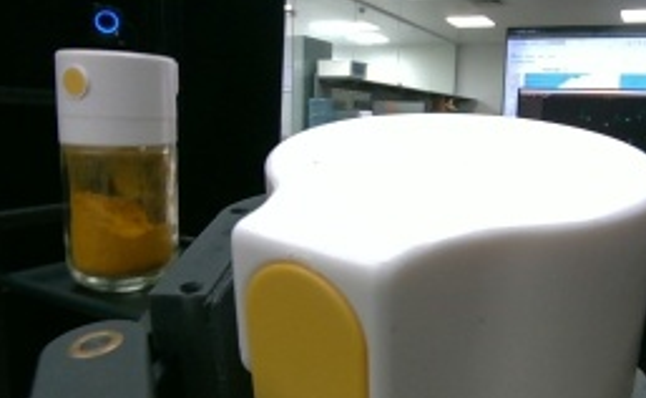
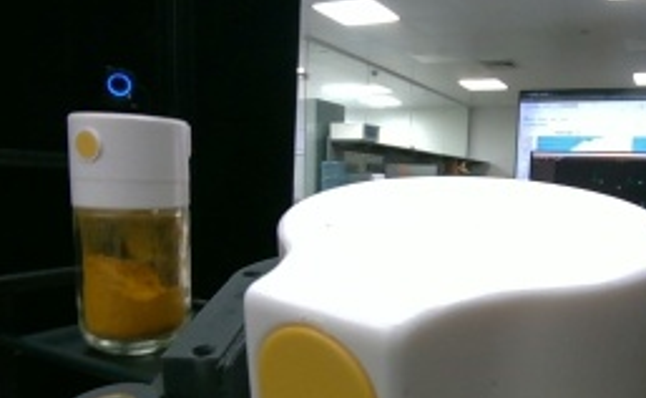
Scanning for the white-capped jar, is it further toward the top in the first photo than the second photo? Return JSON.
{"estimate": "yes"}
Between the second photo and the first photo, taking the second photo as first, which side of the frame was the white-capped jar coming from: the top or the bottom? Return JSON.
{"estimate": "the bottom"}
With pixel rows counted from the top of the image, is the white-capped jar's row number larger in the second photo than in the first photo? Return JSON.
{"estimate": "yes"}
